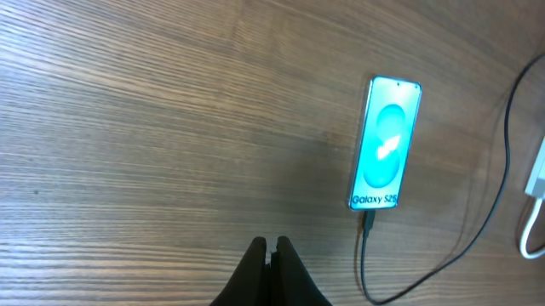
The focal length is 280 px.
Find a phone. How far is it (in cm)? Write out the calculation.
Position in the image: (394, 93)
Edges: (371, 208), (397, 78)
Span in pixels = sqrt((397 - 371)**2 + (208 - 78)**2) = 133 px
Actual span ~ 14.4 cm
Distance from the camera = focal length * actual span / span in pixels = 280 * 14.4 / 133 = 30.3 cm
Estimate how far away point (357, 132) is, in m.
0.291
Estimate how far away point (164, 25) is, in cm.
20.2
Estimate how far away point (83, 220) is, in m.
0.210
